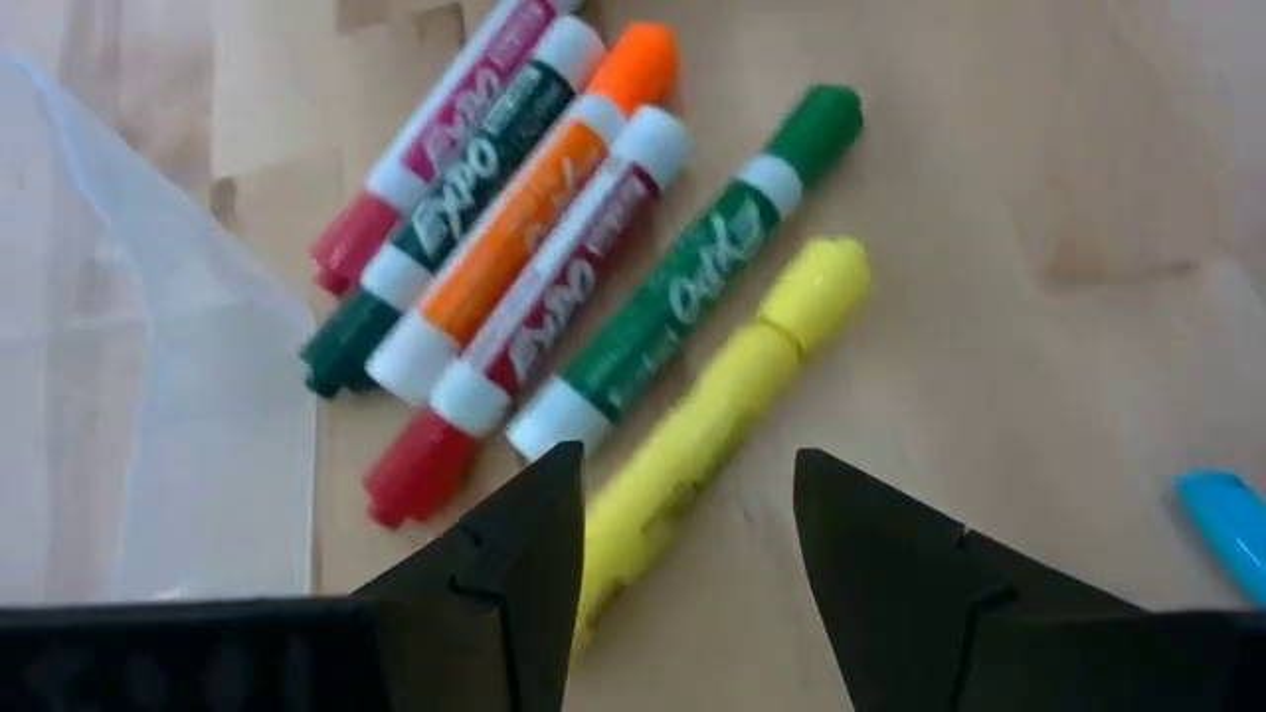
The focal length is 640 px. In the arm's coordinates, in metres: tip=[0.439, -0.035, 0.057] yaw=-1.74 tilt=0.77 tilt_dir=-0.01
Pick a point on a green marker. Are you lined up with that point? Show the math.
Green marker: pixel (693, 267)
Going straight down, the gripper lands at: (711, 515)
Gap right in the image ≈ 0.000 m
Gap up in the image ≈ 0.054 m
Image right, in the arm's axes = (cos(yaw), sin(yaw)) = (cos(-1.74), sin(-1.74)) = (-0.168, -0.986)
Image up, in the arm's axes = (-sin(yaw), cos(yaw)) = (0.986, -0.168)
Move = gap right × image right + gap up × image up = 0.000 × (-0.168, -0.986) + 0.054 × (0.986, -0.168) = (0.053, -0.009) m
Target = tip + move = (0.439, -0.035) + (0.053, -0.009) = (0.492, -0.044) m
Length of the move = √(0.053² + (-0.009)²) = 0.054 m
Lined up (within 0.02 m)? 0.054 ≥ 0.02, so no
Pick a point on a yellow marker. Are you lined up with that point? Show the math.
Yellow marker: pixel (703, 436)
Going straight down, the gripper lands at: (711, 515)
Gap right in the image ≈ 0.000 m
Gap up in the image ≈ 0.014 m
Image right, in the arm's axes = (cos(yaw), sin(yaw)) = (cos(-1.74), sin(-1.74)) = (-0.168, -0.986)
Image up, in the arm's axes = (-sin(yaw), cos(yaw)) = (0.986, -0.168)
Move = gap right × image right + gap up × image up = 0.000 × (-0.168, -0.986) + 0.014 × (0.986, -0.168) = (0.014, -0.002) m
Target = tip + move = (0.439, -0.035) + (0.014, -0.002) = (0.453, -0.037) m
Length of the move = √(0.014² + (-0.002)²) = 0.014 m
Lined up (within 0.02 m)? 0.014 < 0.02, so yes
